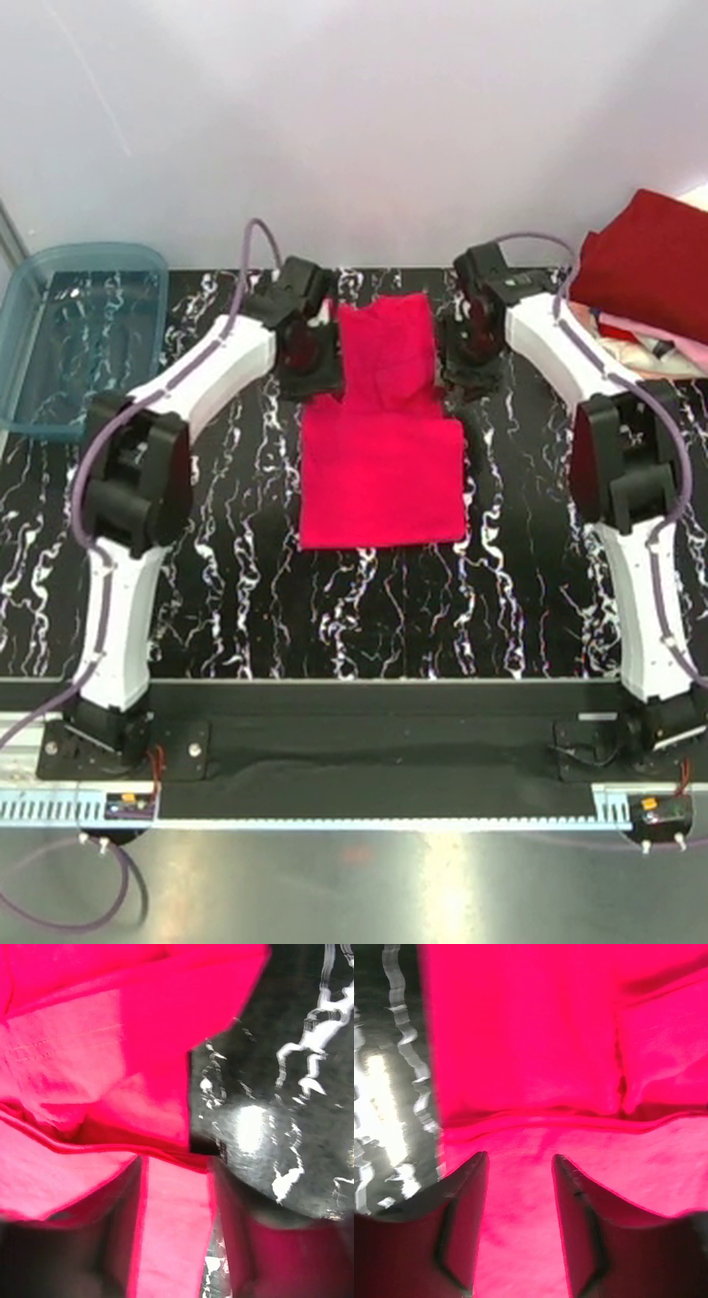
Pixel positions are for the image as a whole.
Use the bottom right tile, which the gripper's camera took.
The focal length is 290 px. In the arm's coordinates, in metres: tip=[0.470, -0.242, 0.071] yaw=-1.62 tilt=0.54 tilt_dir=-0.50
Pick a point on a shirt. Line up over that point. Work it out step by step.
Shirt: pixel (530, 1055)
Going straight down, the gripper lands at: (505, 1129)
Offset right in the image ~ 0.017 m
Offset up in the image ~ 0.047 m
Image right, in the arm's axes = (cos(yaw), sin(yaw)) = (cos(-1.62), sin(-1.62)) = (-0.049, -0.999)
Image up, in the arm's axes = (-sin(yaw), cos(yaw)) = (0.999, -0.049)
Move = offset right * image right + offset up * image up = 0.017 * (-0.049, -0.999) + 0.047 * (0.999, -0.049) = (0.046, -0.019) m
Target = tip + move = (0.470, -0.242) + (0.046, -0.019) = (0.516, -0.261) m
Distance to move = sqrt(0.046**2 + (-0.019)**2) = 0.050 m
Lined up before moving (within 0.02 m)? 0.050 >= 0.02, so no
